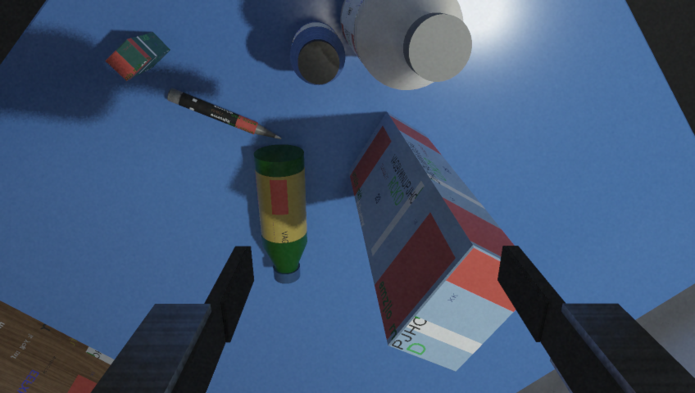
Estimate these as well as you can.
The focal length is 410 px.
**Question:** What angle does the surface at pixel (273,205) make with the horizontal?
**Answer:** 17°

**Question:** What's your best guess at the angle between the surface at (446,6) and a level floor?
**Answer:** 64°

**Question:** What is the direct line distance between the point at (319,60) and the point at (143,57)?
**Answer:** 0.138 meters

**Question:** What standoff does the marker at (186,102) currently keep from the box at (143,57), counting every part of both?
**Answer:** 0.023 meters

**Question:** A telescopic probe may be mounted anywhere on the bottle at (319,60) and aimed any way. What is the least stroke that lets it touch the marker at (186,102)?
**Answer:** 0.069 meters

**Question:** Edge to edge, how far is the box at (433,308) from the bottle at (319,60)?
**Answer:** 0.071 meters

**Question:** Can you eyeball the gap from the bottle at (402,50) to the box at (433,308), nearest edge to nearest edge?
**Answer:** 0.054 meters

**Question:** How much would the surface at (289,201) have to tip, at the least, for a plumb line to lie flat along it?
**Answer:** 68°

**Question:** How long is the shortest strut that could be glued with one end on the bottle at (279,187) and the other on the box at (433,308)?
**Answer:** 0.046 meters

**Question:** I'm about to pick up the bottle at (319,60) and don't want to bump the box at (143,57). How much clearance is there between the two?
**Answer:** 0.109 meters

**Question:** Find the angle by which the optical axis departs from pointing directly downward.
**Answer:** 28°

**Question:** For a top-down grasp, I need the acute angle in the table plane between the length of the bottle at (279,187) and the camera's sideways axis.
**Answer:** 89°

